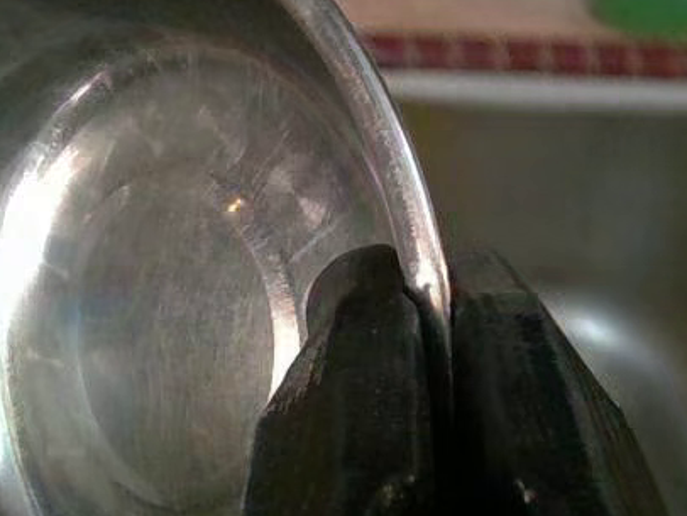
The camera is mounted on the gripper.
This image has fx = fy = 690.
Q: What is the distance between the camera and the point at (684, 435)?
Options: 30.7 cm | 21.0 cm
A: 30.7 cm
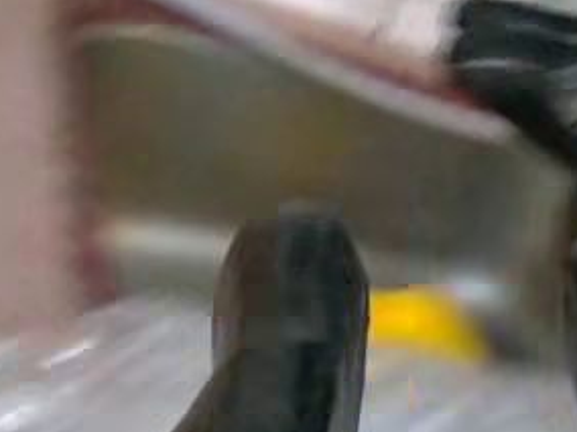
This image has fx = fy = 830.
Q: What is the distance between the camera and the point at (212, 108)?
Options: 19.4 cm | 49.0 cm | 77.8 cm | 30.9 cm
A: 49.0 cm
